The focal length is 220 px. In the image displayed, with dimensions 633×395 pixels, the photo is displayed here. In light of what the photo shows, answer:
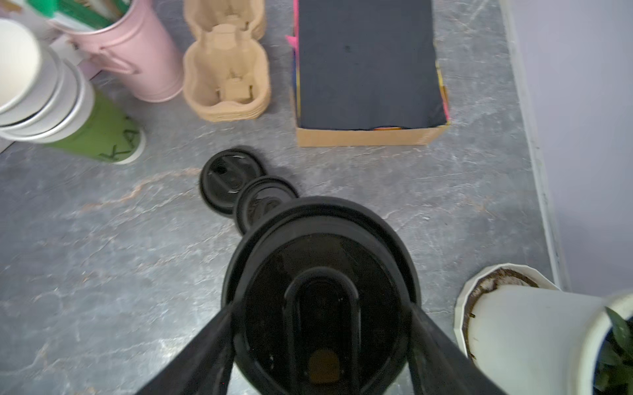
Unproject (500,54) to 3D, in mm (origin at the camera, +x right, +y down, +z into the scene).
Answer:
(332, -233, 402)

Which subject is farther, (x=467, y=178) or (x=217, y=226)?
(x=467, y=178)

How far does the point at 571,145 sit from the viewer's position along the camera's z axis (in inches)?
14.15

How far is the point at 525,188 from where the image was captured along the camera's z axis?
351 mm

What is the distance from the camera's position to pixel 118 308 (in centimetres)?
27.8

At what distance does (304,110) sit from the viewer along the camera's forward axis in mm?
296

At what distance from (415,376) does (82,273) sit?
0.393 m

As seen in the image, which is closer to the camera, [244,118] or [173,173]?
[244,118]

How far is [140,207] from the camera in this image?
12.00 inches

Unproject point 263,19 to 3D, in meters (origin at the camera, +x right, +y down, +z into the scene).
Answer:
(-0.078, -0.228, 0.314)

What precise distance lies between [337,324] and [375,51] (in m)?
0.342

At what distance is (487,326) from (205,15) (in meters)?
0.545

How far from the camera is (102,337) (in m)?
0.270

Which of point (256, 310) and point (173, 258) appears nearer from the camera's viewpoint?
point (256, 310)

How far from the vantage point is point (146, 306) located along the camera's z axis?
0.920 ft

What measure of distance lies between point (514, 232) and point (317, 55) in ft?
1.250

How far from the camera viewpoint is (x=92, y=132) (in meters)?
0.238

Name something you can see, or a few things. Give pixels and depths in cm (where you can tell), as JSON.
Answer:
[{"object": "brown pulp carrier", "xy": [226, 75], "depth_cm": 32.4}, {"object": "black paper sheet", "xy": [366, 61], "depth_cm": 31.6}, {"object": "black cup", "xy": [321, 274]}, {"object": "potted plant", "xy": [513, 325], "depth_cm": 24.4}]
